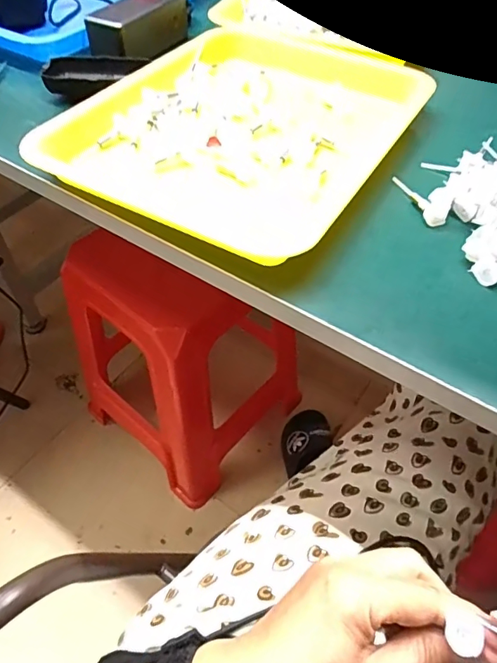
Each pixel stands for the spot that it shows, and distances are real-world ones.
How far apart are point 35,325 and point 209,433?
0.666 m

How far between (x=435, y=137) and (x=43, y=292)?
3.398 ft

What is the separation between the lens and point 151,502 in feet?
3.166

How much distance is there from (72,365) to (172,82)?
33.38 inches

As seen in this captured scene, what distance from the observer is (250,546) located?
41.6cm

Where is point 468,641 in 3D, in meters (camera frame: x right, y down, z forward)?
(0.105, 0.148, 0.229)

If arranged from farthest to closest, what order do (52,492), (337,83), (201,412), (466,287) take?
1. (52,492)
2. (201,412)
3. (337,83)
4. (466,287)

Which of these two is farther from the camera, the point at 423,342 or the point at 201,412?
the point at 201,412

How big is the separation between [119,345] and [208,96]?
70.9cm

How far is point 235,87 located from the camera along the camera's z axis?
502 millimetres

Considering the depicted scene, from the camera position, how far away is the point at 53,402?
1120mm

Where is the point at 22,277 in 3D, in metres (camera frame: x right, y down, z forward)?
(-0.551, -0.131, 1.170)

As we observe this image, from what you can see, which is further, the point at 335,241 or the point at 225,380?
the point at 225,380

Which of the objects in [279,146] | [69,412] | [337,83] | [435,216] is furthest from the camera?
[69,412]

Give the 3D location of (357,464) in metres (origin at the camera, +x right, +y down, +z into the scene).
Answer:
(0.109, 0.133, 0.481)

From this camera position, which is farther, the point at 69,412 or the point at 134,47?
the point at 69,412

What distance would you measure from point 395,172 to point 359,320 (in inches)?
7.18

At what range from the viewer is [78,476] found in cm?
101.1

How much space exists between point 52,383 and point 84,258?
52.4 cm

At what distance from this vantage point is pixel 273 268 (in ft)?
1.121

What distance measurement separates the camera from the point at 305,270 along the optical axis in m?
0.341

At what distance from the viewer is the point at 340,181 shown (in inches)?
15.65

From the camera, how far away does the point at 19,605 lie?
13.32 inches
